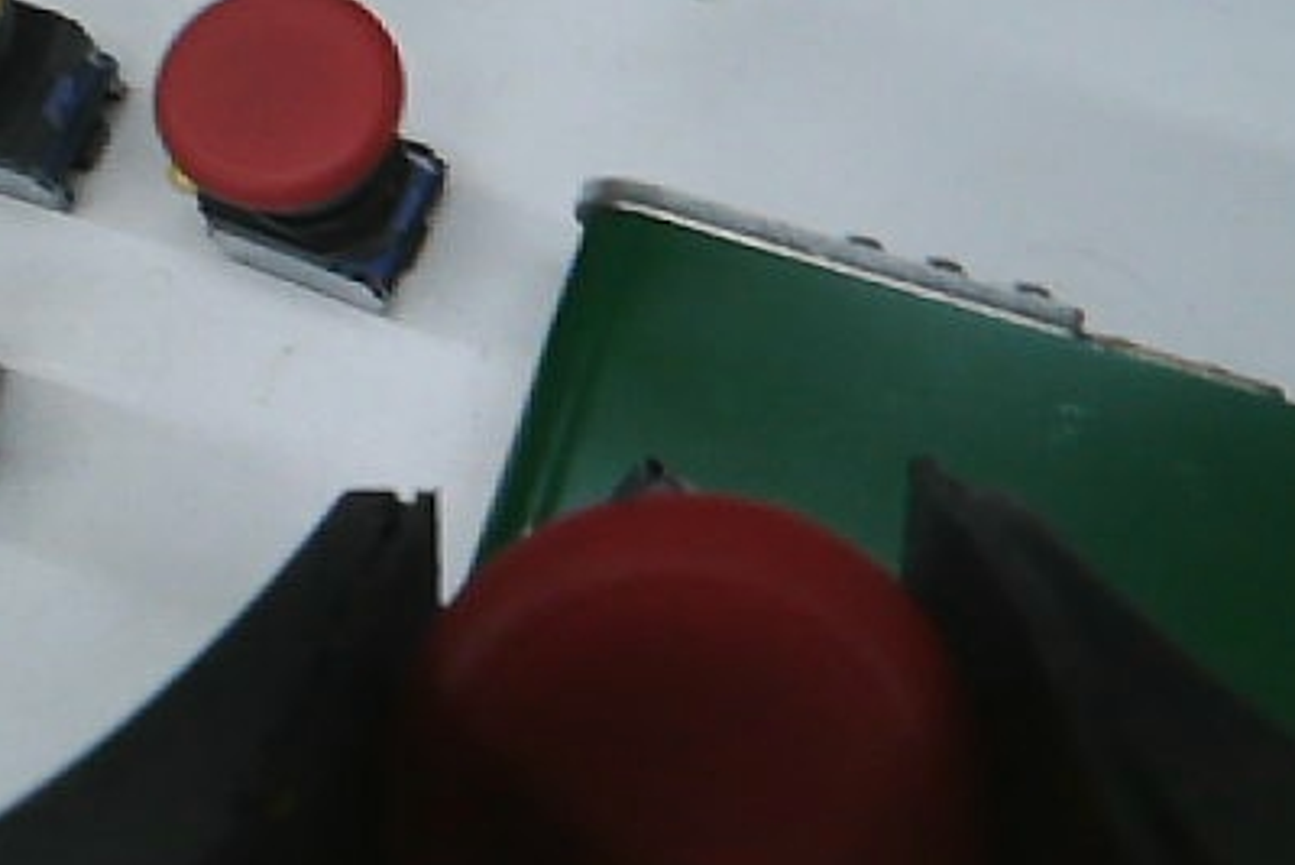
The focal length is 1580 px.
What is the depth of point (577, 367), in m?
0.242
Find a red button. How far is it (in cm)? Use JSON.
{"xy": [280, 102], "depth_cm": 24.6}
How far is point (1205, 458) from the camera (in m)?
0.243
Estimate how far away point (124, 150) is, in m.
0.319
